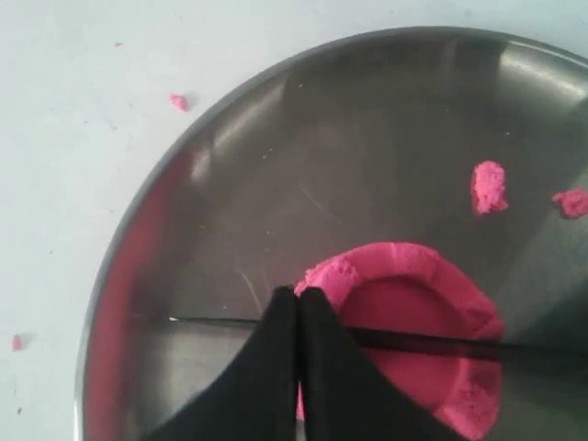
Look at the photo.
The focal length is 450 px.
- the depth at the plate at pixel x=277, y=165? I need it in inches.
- 7.4 inches
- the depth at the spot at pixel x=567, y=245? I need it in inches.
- 7.0 inches
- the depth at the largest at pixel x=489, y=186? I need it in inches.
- 7.3 inches
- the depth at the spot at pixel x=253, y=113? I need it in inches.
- 7.2 inches
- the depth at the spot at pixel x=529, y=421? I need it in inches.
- 6.2 inches
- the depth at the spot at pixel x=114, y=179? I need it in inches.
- 7.4 inches
